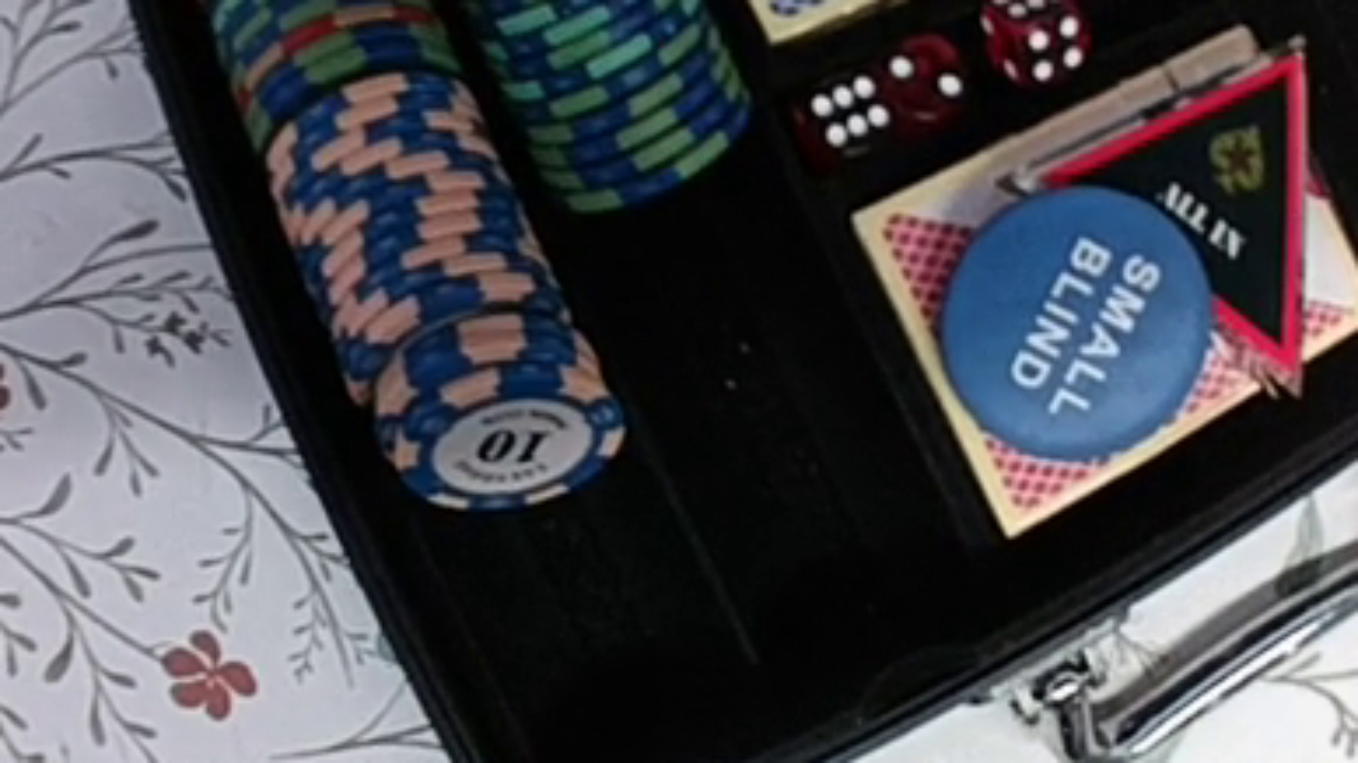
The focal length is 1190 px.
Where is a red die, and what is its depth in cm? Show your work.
Location: (1037, 29)
Endpoints: (992, 54), (1080, 10)
Span in the image = sqrt((1080 - 992)**2 + (54 - 10)**2) = 98 px
Actual span ~ 1.9 cm
Depth = focal length * actual span / span in the image = 1190 * 1.9 / 98 = 23.1 cm
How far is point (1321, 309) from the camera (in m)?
0.22
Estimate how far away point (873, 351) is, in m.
0.21
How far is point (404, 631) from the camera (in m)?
0.18
